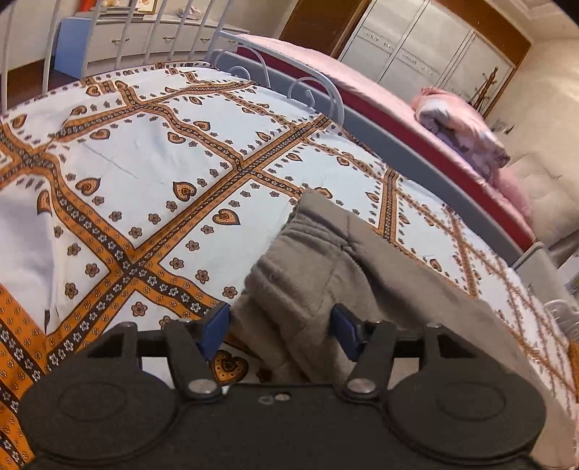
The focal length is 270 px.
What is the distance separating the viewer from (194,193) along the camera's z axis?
25.2 cm

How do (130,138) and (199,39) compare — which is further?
(199,39)

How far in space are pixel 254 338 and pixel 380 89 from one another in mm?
1748

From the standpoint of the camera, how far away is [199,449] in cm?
3.9

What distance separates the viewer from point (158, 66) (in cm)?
43.9

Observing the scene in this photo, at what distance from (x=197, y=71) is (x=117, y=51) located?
1.25 metres

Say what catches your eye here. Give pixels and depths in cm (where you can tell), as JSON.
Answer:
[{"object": "patterned bedspread", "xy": [156, 169], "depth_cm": 24.5}, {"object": "grey-brown pants", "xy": [325, 274], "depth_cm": 16.3}, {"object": "folded quilt", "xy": [463, 130], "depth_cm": 100.6}, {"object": "white garment", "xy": [25, 246]}]

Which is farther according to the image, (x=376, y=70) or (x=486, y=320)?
(x=376, y=70)

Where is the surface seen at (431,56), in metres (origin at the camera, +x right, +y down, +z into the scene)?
(1.942, -2.466, 2.482)

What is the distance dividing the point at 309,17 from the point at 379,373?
14.470 ft

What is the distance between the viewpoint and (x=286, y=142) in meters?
0.41

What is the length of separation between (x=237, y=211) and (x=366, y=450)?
0.796 feet

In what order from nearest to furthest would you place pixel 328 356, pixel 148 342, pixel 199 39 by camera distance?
pixel 148 342, pixel 328 356, pixel 199 39

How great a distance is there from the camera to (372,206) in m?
0.38

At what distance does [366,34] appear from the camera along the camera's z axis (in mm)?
2646

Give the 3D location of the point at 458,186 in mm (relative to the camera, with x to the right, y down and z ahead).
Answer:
(795, -267, 1019)

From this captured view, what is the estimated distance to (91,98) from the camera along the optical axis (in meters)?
0.26

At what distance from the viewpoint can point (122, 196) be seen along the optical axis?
0.676 ft
